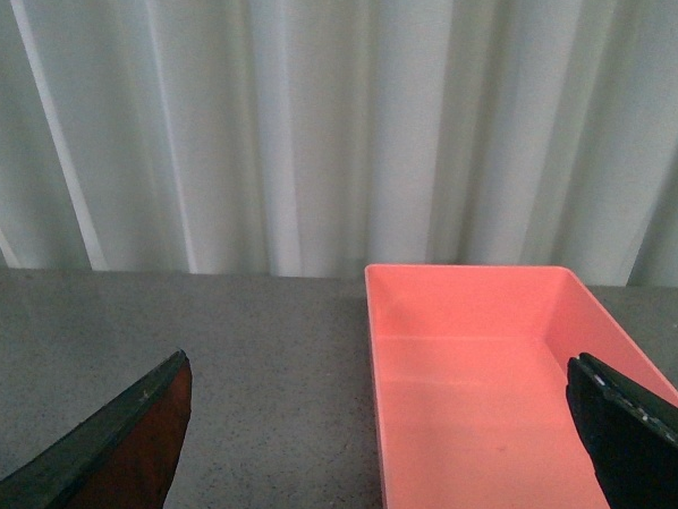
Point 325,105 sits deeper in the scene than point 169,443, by 20.2 inches.
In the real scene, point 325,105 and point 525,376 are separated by 16.5 inches, point to point.
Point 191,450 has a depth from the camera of 16.9 inches.
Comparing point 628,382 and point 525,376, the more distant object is point 525,376.
